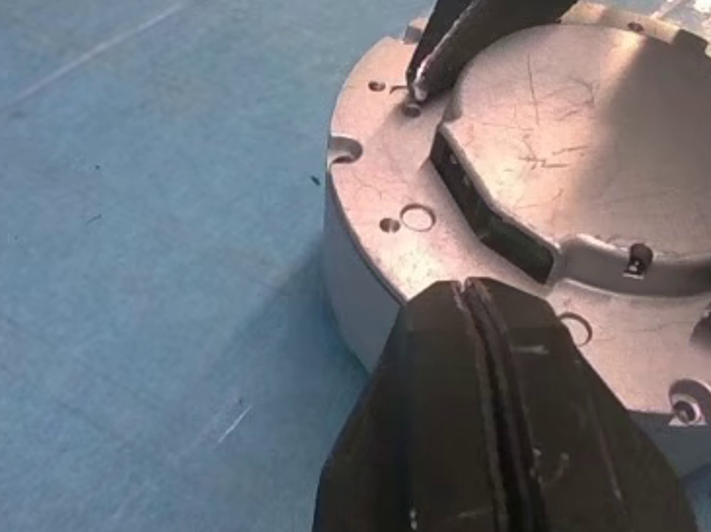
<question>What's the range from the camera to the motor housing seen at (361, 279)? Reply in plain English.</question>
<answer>The camera is 116mm from the motor housing seen at (361, 279).</answer>
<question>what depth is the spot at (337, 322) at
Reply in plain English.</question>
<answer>The spot at (337, 322) sits about 137mm away.</answer>
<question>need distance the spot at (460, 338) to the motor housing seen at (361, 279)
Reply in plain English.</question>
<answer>That's roughly 39mm.</answer>
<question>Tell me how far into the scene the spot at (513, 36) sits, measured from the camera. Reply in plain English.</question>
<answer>I'd estimate 132mm.</answer>
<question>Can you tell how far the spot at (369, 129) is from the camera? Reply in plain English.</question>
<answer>I'd estimate 126mm.</answer>
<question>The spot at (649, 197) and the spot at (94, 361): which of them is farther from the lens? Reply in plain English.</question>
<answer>the spot at (94, 361)</answer>
